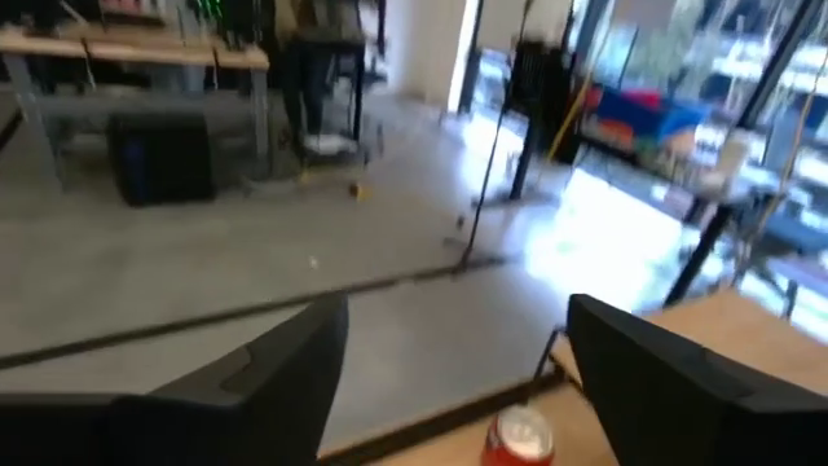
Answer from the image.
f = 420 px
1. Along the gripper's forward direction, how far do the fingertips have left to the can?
Roughly 209 mm.
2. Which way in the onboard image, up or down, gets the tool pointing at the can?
Camera frame says down.
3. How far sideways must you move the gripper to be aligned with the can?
Around 85 mm right.
